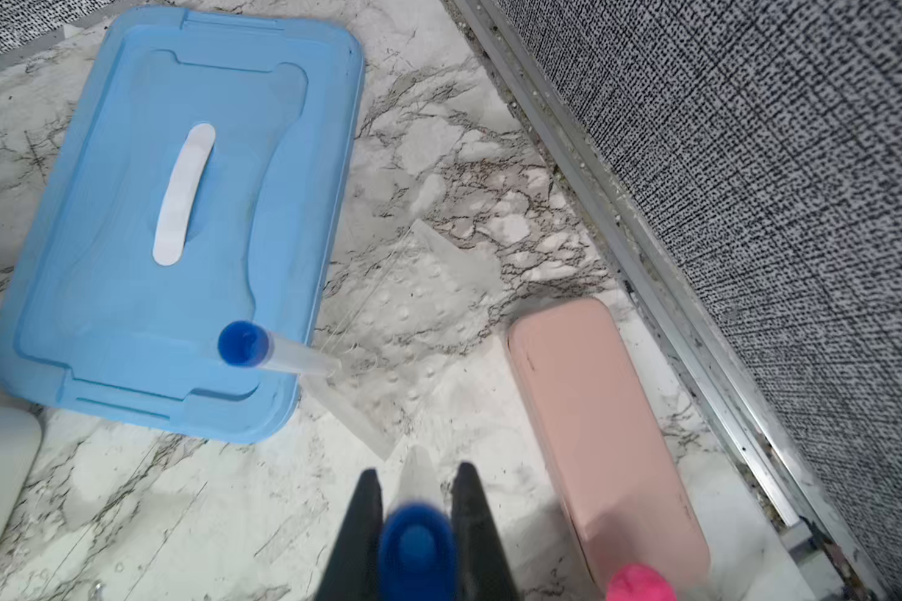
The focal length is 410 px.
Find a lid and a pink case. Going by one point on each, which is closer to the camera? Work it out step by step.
Lid: pixel (230, 90), depth ≈ 35.0 cm
Pink case: pixel (608, 459), depth ≈ 24.7 cm
Compare the depths: 24.7 < 35.0
Answer: pink case
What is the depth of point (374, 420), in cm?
29.0
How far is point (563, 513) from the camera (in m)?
0.269
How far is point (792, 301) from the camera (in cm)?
26.4
